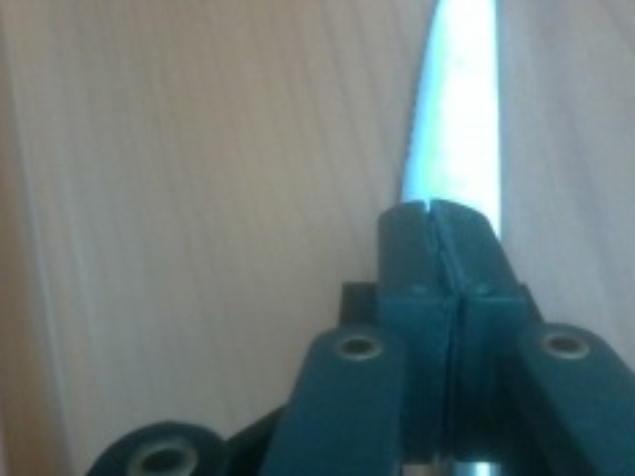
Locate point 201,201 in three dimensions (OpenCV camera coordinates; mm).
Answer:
(-26, -8, 135)

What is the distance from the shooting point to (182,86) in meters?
0.14

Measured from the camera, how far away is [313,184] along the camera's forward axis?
0.440ft

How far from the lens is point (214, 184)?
13.6cm

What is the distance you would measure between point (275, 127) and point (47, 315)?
6.4 centimetres

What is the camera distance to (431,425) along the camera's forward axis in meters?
0.08

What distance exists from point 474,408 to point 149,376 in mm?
76

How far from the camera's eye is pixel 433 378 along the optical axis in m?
0.08

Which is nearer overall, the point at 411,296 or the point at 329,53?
the point at 411,296

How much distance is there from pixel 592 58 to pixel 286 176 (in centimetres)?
7.8

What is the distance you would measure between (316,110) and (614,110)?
2.75 inches

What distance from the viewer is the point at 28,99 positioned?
14.4 centimetres

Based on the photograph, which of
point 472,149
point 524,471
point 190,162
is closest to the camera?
point 524,471

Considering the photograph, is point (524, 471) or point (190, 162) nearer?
point (524, 471)

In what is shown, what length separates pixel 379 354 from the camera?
0.07 m

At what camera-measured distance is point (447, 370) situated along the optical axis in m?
0.08

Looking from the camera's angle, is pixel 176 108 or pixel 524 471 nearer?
pixel 524 471

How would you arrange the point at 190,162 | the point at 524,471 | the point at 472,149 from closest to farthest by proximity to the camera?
1. the point at 524,471
2. the point at 472,149
3. the point at 190,162

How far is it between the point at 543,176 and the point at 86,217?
10.3cm

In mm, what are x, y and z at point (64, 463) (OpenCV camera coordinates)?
(-50, 45, 126)

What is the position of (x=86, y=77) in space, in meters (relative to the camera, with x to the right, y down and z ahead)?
(-0.054, -0.038, 0.144)

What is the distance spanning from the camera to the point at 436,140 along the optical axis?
0.12 metres

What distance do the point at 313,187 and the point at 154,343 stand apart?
0.05 m
